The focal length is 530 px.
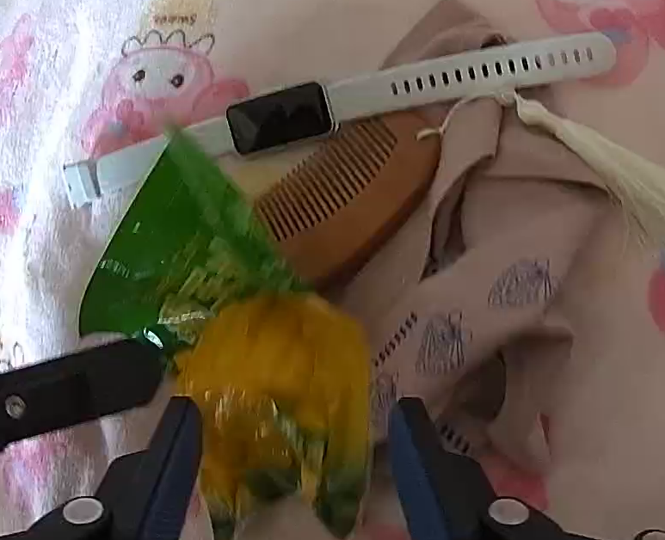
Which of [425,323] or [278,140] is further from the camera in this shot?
[278,140]

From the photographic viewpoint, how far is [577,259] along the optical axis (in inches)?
6.01

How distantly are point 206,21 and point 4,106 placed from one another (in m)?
0.141

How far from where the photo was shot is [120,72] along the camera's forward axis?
231 mm

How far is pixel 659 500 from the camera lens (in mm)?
127

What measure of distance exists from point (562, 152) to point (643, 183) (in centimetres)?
2.9

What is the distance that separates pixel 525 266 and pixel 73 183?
199mm

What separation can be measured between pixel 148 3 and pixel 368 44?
127mm

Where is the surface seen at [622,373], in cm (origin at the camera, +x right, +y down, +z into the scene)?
(8.8, 3.1, 14.1)

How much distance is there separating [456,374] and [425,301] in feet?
0.071

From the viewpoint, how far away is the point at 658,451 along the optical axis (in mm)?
131

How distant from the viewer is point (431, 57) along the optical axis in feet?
0.600

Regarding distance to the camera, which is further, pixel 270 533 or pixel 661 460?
pixel 270 533

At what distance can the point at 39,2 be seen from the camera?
27.9 centimetres

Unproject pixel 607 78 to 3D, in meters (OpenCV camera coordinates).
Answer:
(0.098, -0.067, 0.161)

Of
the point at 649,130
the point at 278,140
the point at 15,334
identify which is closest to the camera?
the point at 649,130

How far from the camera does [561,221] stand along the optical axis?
15.4cm

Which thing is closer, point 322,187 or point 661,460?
point 661,460

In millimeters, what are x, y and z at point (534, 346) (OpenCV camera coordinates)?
(56, 21, 140)

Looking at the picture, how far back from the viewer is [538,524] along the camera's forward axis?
0.071m

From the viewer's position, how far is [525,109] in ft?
0.544

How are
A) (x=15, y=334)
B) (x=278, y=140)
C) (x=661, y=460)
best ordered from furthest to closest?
(x=15, y=334) > (x=278, y=140) > (x=661, y=460)

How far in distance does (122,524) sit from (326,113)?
15.8 cm
